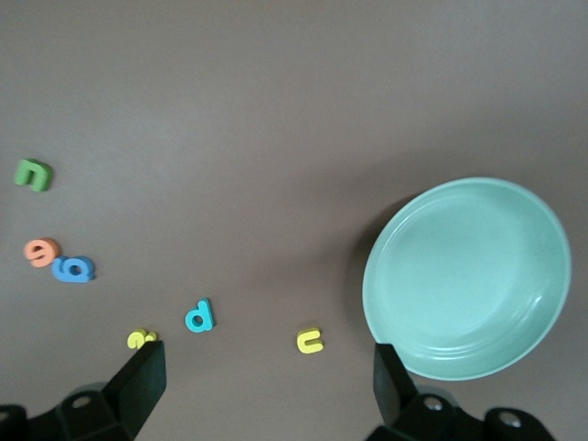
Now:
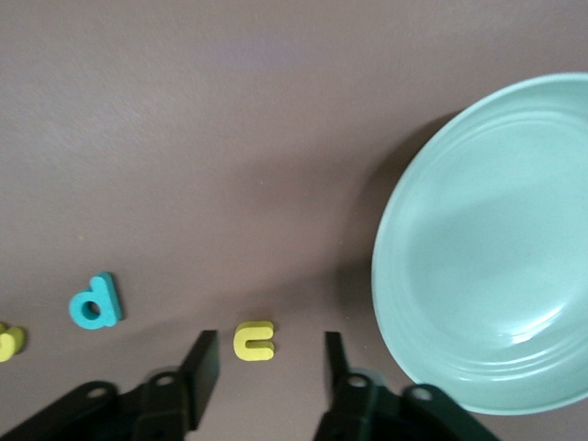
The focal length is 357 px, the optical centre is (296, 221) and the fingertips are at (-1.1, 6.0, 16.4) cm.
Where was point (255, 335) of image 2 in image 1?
[309, 336]
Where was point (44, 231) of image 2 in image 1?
[170, 274]
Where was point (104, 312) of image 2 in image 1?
[205, 322]
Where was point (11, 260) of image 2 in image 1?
[151, 291]
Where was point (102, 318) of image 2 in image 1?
[204, 325]
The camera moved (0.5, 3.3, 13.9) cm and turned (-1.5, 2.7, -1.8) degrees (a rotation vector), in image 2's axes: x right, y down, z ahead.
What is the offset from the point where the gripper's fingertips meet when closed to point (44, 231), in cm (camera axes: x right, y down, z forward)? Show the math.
Same point in image 1: (170, 274)
Lens distortion: small
Without the rotation = (170, 274) rotated by (1.5, -2.7, 1.8) degrees = (150, 261)
Parallax in x = 150 - 44 = 106 px
Pixels from centre = 150 - 296 = -146 px
Depth = (focal length * move right - pixels from centre * move ahead) / parallax = (357 * 0.5 - (-146) * 13.9) / 106 = (178.5 - (-2029.4)) / 106 = 2207.9 / 106 = 20.8 cm
Right of the camera ≈ -14.9 cm
Down from the camera ≈ 0.6 cm
Offset = (right, down, depth) - fingertips = (-14.9, 0.6, 20.8) - (-1.1, 6.0, 16.4) = (-13.8, -5.4, 4.4) cm
Between the fingers? no
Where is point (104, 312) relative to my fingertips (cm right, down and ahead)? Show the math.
Same point in image 1: (205, 322)
Lens distortion: small
Without the rotation = (205, 322) rotated by (1.5, -2.7, 1.8) degrees = (185, 310)
Parallax in x = 185 - 104 = 81 px
Pixels from centre = 185 - 296 = -111 px
Depth = (focal length * move right - pixels from centre * move ahead) / parallax = (357 * 0.5 - (-111) * 13.9) / 81 = (178.5 - (-1542.9)) / 81 = 1721.4 / 81 = 21.3 cm
Right of the camera = (x - centre x) * depth / focal length = (104 - 296) * 21.3 / 357 = -11.5 cm
Down from the camera = (y - centre y) * depth / focal length = (312 - 221) * 21.3 / 357 = 5.4 cm
Offset = (right, down, depth) - fingertips = (-11.5, 5.4, 21.3) - (-1.1, 6.0, 16.4) = (-10.4, -0.6, 4.9) cm
Between the fingers? no
